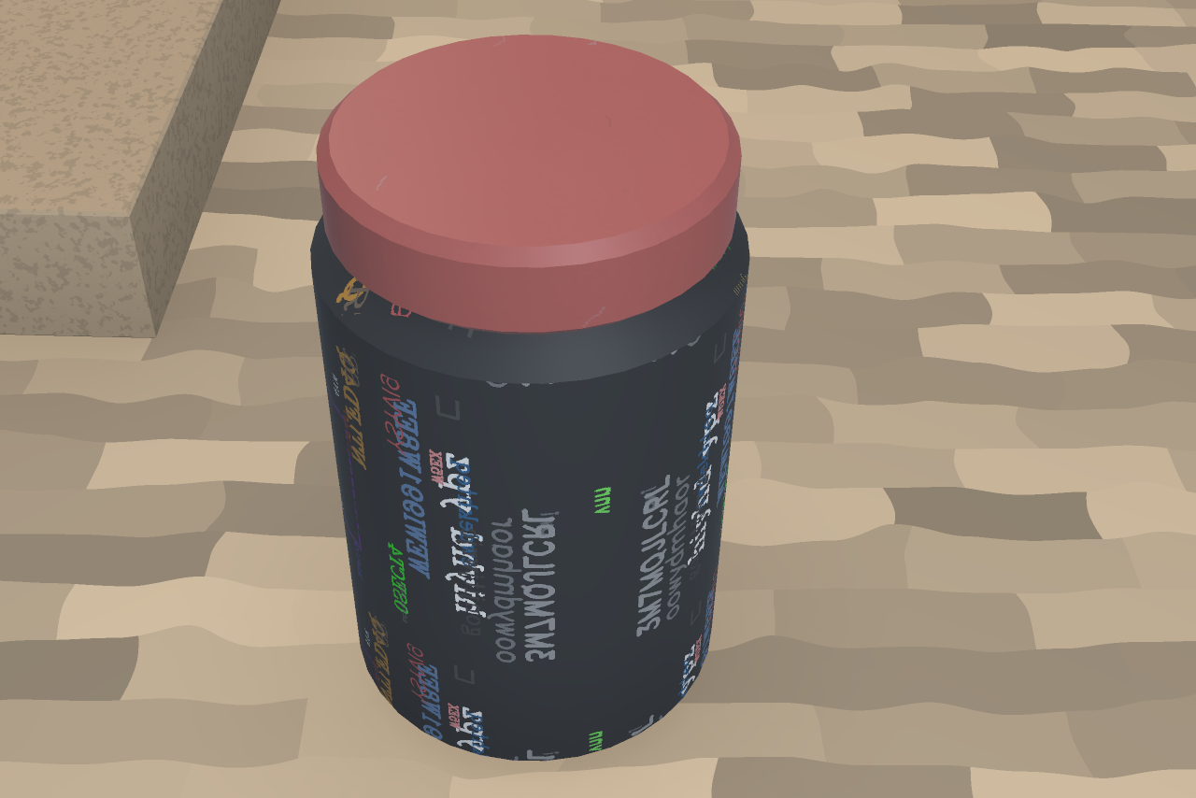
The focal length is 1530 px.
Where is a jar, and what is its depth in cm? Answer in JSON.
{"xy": [531, 382], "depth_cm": 21.3}
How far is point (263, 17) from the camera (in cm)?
47.2
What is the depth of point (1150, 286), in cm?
39.0
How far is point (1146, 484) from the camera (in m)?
0.336
